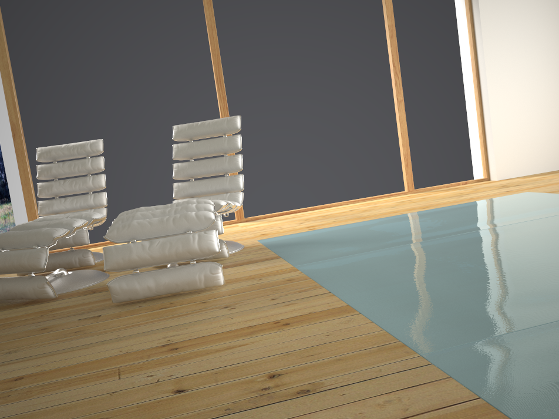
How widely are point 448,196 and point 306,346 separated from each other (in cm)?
360

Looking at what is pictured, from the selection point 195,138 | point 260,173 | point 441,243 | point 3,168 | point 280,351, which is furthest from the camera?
point 3,168

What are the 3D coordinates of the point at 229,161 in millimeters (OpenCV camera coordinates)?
(-373, -361, 3915)

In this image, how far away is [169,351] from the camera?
6.07 ft

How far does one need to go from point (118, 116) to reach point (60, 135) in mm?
546

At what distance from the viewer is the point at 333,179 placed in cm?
542

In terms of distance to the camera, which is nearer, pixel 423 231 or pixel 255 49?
pixel 423 231

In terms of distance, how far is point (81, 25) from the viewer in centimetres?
475

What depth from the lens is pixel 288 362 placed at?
161 centimetres

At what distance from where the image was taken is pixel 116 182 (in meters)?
4.93

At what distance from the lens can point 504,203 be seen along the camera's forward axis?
4063 millimetres

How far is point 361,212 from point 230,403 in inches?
135

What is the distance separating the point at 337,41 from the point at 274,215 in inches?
75.2

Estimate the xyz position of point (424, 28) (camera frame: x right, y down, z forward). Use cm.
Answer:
(155, -194, 553)

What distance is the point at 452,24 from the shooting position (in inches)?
221

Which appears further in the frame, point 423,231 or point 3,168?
point 3,168

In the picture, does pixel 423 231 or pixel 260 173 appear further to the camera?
pixel 260 173

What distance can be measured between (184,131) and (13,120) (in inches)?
68.9

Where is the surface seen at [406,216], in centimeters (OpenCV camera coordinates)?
(100, 6, 409)

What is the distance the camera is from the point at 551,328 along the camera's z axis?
1.57 meters

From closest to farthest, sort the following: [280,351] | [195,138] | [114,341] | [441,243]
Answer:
[280,351]
[114,341]
[441,243]
[195,138]

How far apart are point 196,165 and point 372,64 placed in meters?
2.47

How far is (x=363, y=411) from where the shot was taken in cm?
126
